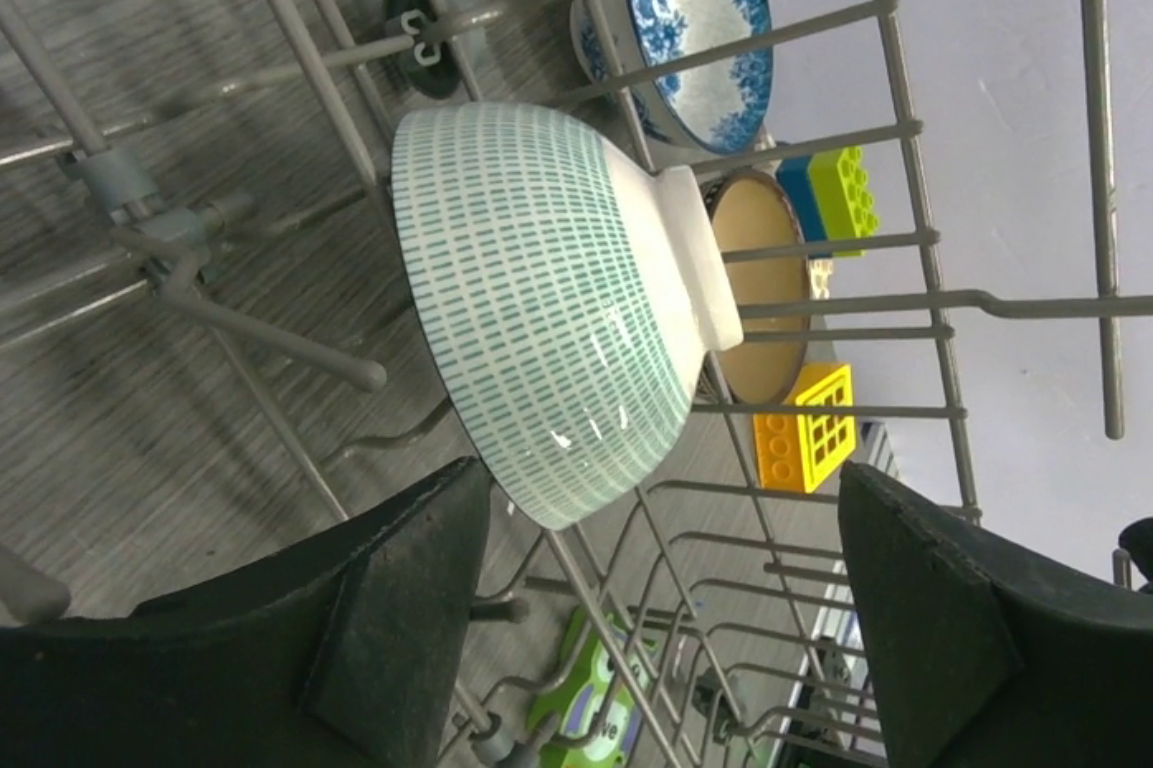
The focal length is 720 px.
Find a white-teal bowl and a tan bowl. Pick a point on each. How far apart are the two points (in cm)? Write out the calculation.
White-teal bowl: at (559, 246), depth ≈ 14.5 cm
Tan bowl: at (749, 207), depth ≈ 34.7 cm
Offset across the image ≈ 8.2 cm
Depth offset = 34.7 - 14.5 = 20.2 cm
Total distance = √(offset across the image² + depth offset²) = √(8.2² + 20.2²) = 21.8 cm
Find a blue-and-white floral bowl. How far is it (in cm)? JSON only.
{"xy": [676, 15], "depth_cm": 34.0}
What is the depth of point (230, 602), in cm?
6.9
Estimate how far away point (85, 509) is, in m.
0.168
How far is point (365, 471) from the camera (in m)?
0.230
